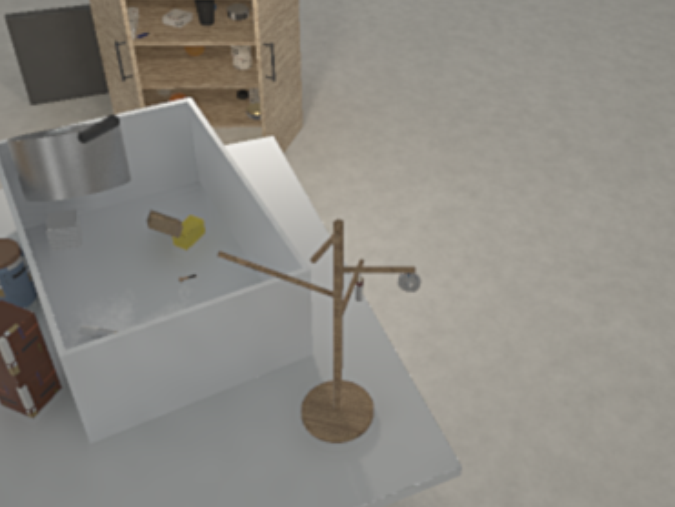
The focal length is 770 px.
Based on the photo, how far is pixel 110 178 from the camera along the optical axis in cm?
149.1

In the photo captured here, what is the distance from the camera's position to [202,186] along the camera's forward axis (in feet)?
5.98

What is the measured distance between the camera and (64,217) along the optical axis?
1657 mm

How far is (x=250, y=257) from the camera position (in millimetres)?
1625

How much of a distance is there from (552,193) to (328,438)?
1845 millimetres

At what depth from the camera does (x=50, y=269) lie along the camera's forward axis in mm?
1624

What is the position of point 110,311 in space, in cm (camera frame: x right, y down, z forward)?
(-43.1, 11.0, 154.0)

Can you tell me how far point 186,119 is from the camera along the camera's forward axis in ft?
5.64

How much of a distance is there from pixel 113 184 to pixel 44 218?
0.31 metres

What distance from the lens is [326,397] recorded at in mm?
1373

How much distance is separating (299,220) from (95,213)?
1.449 feet

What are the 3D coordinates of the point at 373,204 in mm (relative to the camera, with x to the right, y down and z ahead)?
(135, -180, 2816)

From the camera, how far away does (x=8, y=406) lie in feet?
4.52

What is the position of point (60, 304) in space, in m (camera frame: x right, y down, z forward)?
(-0.526, 0.096, 1.555)

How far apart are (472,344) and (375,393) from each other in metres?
0.99

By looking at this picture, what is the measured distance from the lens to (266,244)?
147.8 cm
